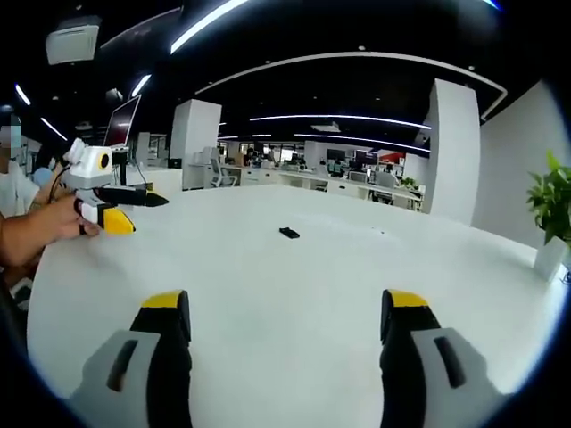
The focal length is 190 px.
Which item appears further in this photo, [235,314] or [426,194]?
[426,194]

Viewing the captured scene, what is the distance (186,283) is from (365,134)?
589.6cm

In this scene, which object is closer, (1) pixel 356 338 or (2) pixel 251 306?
(1) pixel 356 338

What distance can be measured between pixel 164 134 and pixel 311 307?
20.912ft

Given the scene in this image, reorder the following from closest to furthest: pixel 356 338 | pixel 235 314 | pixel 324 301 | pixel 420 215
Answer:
pixel 356 338 < pixel 235 314 < pixel 324 301 < pixel 420 215

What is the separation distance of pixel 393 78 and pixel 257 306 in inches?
141.17

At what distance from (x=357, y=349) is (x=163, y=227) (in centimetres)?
36.3

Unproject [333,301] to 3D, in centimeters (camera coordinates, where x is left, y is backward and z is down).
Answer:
(-5.1, -17.8, 9.2)

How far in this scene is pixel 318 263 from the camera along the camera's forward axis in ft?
0.846

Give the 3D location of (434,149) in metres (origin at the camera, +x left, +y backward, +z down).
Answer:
(-2.044, -1.861, -0.882)

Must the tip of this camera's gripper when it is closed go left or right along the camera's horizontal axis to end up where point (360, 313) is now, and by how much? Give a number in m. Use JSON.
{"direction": "right", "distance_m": 0.064}

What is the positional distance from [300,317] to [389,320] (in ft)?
0.308

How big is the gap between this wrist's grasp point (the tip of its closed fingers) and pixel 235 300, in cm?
7.6

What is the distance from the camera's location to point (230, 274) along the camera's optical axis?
211mm

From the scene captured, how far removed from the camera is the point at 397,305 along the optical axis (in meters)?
0.082

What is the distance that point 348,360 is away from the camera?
10.5 cm

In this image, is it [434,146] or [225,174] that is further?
[225,174]

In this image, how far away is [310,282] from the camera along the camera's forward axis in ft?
0.694

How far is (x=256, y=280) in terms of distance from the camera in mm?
206

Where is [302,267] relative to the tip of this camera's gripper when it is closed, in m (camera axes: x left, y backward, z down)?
(-0.012, -0.118, 0.015)

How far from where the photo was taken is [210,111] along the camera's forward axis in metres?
4.324

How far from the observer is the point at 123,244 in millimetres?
220

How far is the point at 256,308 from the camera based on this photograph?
0.161 m

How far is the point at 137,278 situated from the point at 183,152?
4917 mm

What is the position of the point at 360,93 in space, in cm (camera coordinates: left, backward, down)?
(-154.8, -305.0, -246.1)

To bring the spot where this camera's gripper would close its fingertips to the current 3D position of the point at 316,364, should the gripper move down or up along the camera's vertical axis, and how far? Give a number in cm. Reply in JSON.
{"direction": "down", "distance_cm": 5.3}

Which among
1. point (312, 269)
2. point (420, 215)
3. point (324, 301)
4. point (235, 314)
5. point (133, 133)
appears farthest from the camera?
point (133, 133)
